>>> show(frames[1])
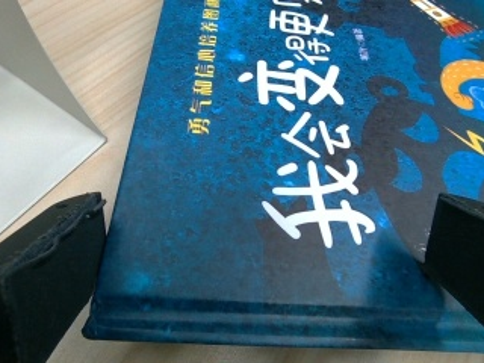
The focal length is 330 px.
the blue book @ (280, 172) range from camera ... 9.9 cm
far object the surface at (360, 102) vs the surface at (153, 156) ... the surface at (360, 102)
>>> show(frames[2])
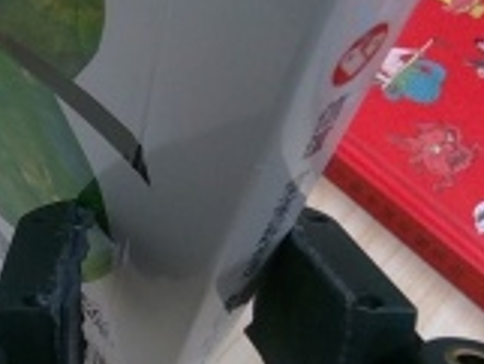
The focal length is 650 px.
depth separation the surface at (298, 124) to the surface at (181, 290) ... 2.1 cm
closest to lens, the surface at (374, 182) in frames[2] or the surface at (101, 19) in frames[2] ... the surface at (101, 19) in frames[2]
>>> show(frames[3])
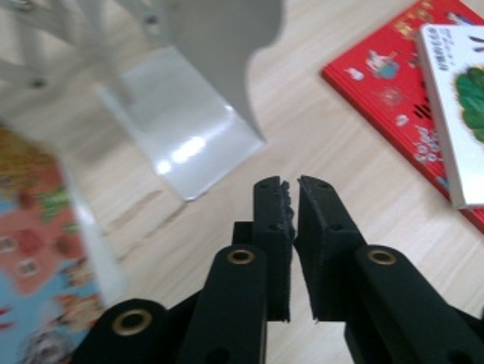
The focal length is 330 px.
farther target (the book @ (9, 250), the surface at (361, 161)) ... the surface at (361, 161)
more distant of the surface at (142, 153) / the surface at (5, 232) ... the surface at (142, 153)
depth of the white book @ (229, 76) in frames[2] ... 6.3 cm
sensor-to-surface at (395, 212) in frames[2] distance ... 20.0 cm
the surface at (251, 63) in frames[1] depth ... 13.0 cm
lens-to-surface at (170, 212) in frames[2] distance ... 7.9 cm
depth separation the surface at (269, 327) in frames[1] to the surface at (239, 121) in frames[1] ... 2.7 cm
